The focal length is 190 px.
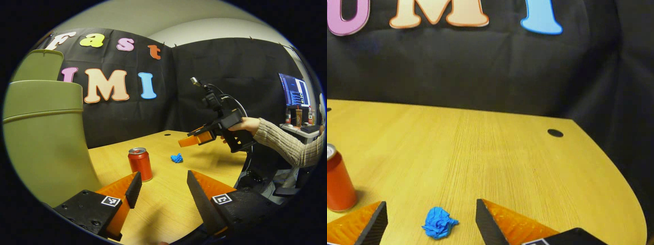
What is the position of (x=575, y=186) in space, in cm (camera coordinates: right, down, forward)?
(18.3, 13.8, 31.5)

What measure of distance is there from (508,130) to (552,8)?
56.2 centimetres

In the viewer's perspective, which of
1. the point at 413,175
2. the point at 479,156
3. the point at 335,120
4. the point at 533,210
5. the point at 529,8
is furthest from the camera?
the point at 529,8

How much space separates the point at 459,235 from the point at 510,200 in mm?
107

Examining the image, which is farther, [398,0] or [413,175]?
[398,0]

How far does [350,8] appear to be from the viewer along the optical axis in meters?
0.444

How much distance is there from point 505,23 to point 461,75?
28.5 cm

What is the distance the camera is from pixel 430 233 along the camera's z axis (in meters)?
0.168

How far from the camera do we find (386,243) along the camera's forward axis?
0.146 m

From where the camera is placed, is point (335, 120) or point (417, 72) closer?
point (335, 120)

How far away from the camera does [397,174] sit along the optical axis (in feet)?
0.907

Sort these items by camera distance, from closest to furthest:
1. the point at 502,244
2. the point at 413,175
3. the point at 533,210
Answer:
the point at 502,244 → the point at 533,210 → the point at 413,175

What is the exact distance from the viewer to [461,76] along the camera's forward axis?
0.640 metres

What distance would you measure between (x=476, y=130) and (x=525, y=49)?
0.384 m

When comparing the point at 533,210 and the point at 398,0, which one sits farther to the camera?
the point at 398,0

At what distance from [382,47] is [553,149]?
710mm

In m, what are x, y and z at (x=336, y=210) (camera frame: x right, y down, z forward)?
(-0.196, 0.142, 0.151)

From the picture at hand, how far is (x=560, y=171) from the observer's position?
360 mm

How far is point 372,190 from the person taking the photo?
22.4cm

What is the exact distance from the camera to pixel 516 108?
707mm

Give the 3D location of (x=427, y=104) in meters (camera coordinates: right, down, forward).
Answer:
(-0.243, -0.082, 0.672)

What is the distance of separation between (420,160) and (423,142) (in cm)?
7.5

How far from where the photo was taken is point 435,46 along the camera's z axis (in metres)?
0.583
